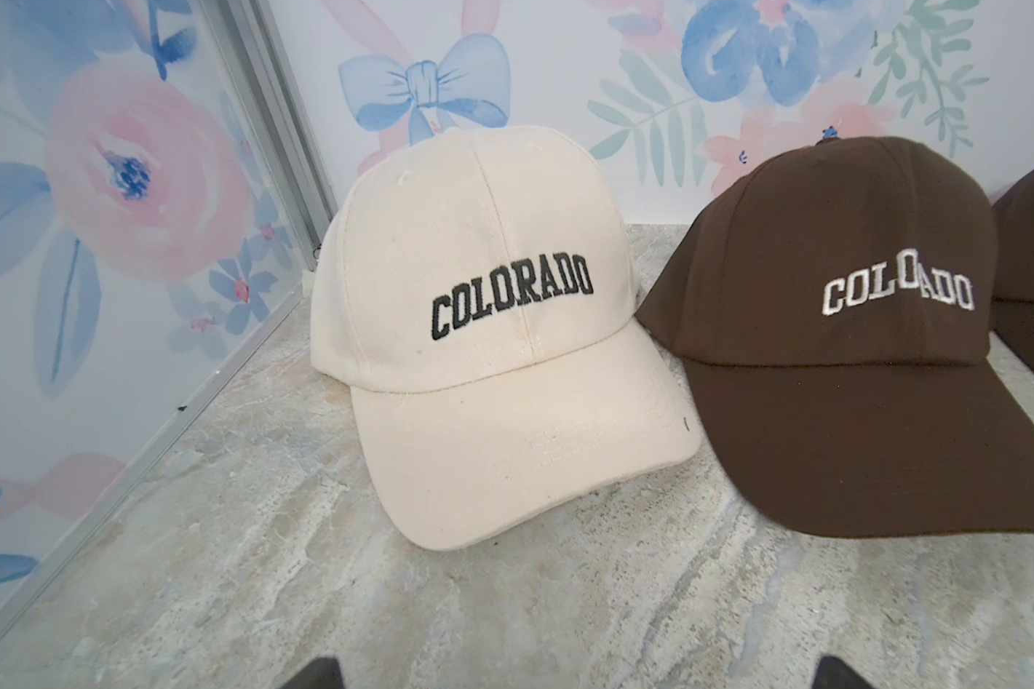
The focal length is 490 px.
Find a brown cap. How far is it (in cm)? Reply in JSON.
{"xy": [818, 301], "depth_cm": 23.2}
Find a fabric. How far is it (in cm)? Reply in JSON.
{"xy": [518, 401], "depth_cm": 22.5}
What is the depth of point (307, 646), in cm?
18.3
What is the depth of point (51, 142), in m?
0.265
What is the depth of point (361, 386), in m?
0.267
